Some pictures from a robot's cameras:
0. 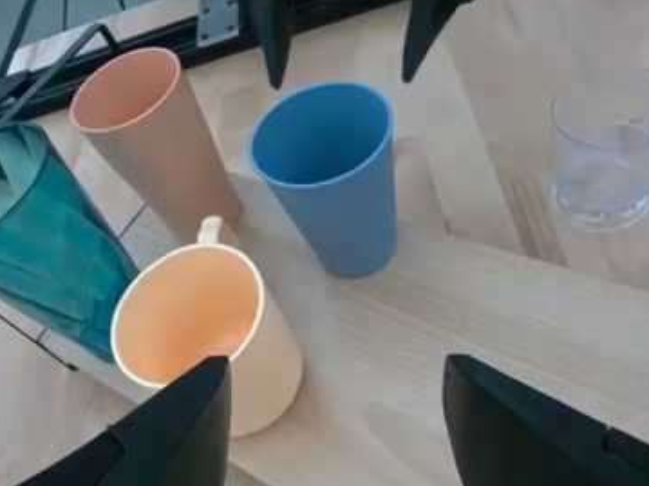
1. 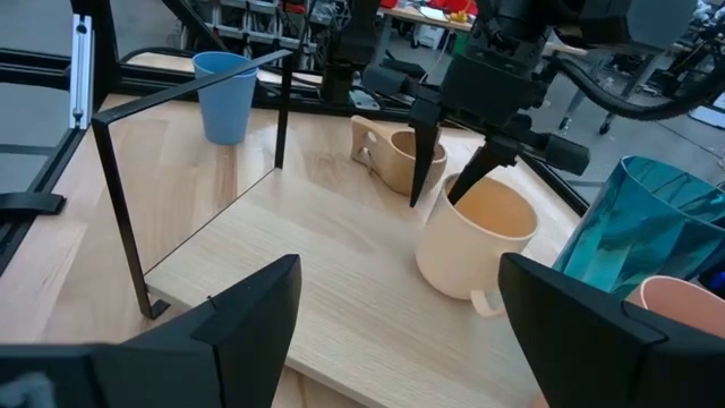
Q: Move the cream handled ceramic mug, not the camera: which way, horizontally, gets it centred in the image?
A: left
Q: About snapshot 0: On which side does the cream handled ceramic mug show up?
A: left
